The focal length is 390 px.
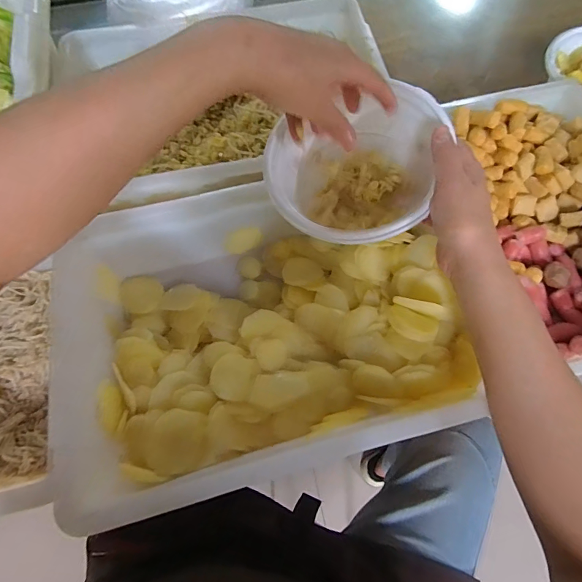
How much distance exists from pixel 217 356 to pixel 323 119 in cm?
24.6

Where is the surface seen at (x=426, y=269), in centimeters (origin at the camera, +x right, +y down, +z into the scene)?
(14.3, -2.3, 40.8)

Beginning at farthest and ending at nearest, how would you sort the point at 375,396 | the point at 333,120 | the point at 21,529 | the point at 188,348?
the point at 21,529 > the point at 188,348 > the point at 375,396 > the point at 333,120

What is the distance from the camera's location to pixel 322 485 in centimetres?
110.7

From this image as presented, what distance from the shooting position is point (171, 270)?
478 mm

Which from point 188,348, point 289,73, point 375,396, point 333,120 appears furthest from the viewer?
point 188,348

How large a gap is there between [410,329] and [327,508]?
892mm

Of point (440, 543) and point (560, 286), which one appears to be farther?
point (440, 543)

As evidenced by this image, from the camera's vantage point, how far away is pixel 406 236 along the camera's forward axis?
0.451 metres

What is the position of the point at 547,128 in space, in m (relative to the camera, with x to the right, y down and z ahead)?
(0.310, -0.197, 0.458)

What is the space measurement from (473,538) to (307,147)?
0.544 metres

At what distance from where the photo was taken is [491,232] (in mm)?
285

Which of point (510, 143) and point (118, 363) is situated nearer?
point (118, 363)

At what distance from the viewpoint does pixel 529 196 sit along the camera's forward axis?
436 millimetres

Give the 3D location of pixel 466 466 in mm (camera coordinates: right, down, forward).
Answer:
(247, 246, 550)

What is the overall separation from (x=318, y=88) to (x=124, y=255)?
271mm

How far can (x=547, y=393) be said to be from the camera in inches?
10.51

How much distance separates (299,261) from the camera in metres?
0.454

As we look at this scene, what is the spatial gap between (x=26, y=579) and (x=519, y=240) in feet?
2.298

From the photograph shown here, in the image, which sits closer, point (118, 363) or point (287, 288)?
point (118, 363)

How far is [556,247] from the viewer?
429mm

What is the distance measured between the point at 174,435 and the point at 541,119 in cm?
54.4

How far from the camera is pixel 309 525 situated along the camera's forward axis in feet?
1.810
